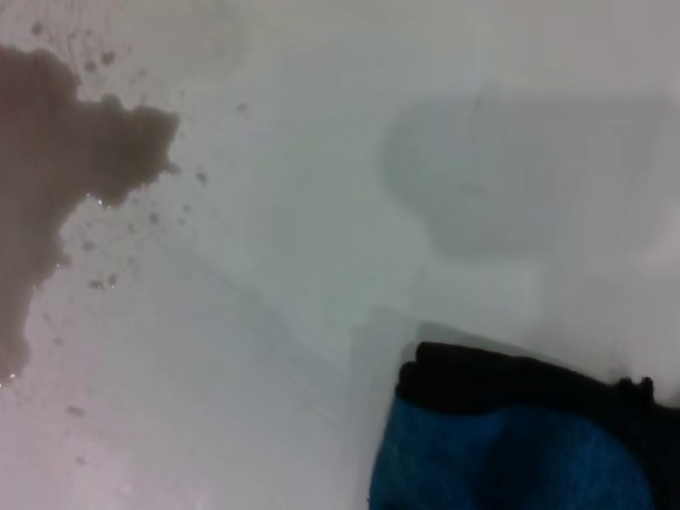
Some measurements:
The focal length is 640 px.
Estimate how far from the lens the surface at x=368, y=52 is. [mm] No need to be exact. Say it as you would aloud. two hundred eighteen millimetres
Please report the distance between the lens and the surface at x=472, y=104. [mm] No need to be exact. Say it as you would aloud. two hundred nineteen millimetres
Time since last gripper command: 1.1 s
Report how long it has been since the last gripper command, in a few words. 1.1 seconds
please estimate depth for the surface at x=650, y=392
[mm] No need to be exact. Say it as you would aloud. two hundred ten millimetres
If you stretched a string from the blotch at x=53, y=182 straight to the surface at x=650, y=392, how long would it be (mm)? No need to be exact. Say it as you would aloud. two hundred one millimetres
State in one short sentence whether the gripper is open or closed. I can't tell, because no gripper fingers are clearly visible.
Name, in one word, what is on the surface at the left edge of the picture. Spill
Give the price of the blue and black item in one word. Unknown
